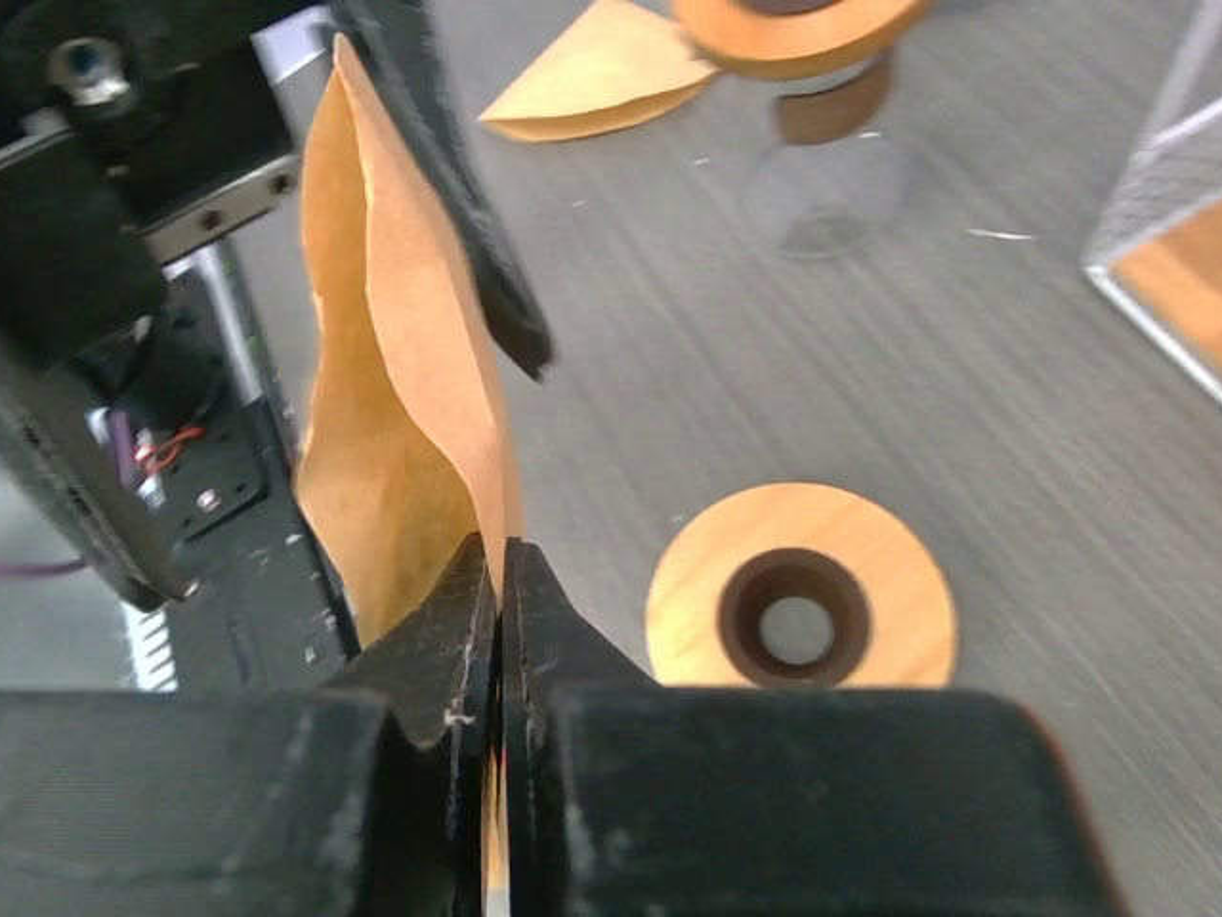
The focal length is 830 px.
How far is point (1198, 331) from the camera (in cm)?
33.0
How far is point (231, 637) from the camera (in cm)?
46.3
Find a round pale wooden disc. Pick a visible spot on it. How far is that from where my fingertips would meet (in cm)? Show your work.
Where the fingertips would meet: at (499, 555), depth ≈ 14.9 cm
Round pale wooden disc: at (789, 539), depth ≈ 34.8 cm
Ahead = object depth - fingertip depth = 34.8 - 14.9 = 19.9 cm
Right of the fingertips ≈ 11.8 cm
Down from the fingertips ≈ 1.6 cm
Total distance = sqrt(ahead^2 + right^2 + down^2) = sqrt(19.9^2 + 11.8^2 + 1.6^2) = 23.2 cm
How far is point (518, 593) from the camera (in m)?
0.111
